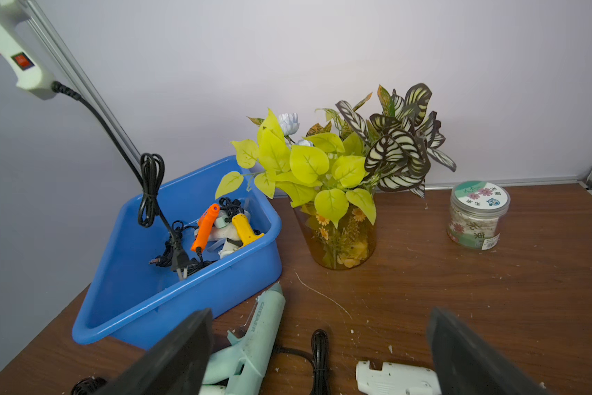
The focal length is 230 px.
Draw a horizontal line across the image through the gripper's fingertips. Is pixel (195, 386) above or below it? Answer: Below.
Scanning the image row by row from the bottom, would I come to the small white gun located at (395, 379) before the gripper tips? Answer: Yes.
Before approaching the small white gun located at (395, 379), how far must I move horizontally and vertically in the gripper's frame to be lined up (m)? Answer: Right by 0.098 m, then down by 0.235 m.
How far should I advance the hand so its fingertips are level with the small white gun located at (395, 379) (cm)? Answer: 10.0 cm.
